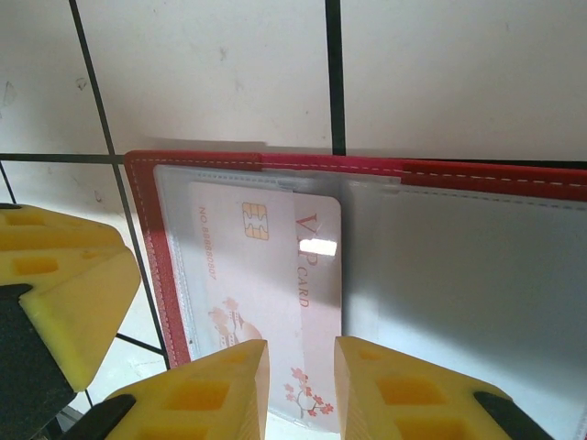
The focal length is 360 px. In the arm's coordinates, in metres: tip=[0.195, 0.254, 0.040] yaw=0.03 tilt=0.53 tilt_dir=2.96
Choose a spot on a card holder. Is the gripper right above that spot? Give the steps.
Card holder: pixel (465, 263)
Going straight down, the gripper lands at: (331, 319)
Gap right in the image: about 0.033 m
Gap up in the image: about 0.023 m
Image right, in the arm's axes = (cos(yaw), sin(yaw)) = (cos(0.03), sin(0.03)) = (1.000, 0.030)
Image up, in the arm's axes = (-sin(yaw), cos(yaw)) = (-0.030, 1.000)
Move = gap right * image right + gap up * image up = 0.033 * (1.000, 0.030) + 0.023 * (-0.030, 1.000) = (0.032, 0.024) m
Target = tip + move = (0.195, 0.254) + (0.032, 0.024) = (0.227, 0.278) m
Distance to move = sqrt(0.032^2 + 0.024^2) = 0.040 m
Lined up (within 0.02 m)? 0.040 >= 0.02, so no
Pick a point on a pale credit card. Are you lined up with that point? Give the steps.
Pale credit card: pixel (268, 245)
Going straight down, the gripper lands at: (331, 319)
Gap right in the image: about -0.020 m
Gap up in the image: about 0.021 m
Image right, in the arm's axes = (cos(yaw), sin(yaw)) = (cos(0.03), sin(0.03)) = (1.000, 0.030)
Image up, in the arm's axes = (-sin(yaw), cos(yaw)) = (-0.030, 1.000)
Move = gap right * image right + gap up * image up = -0.020 * (1.000, 0.030) + 0.021 * (-0.030, 1.000) = (-0.021, 0.020) m
Target = tip + move = (0.195, 0.254) + (-0.021, 0.020) = (0.174, 0.274) m
Distance to move = sqrt((-0.021)^2 + 0.020^2) = 0.029 m
Lined up (within 0.02 m)? 0.029 >= 0.02, so no
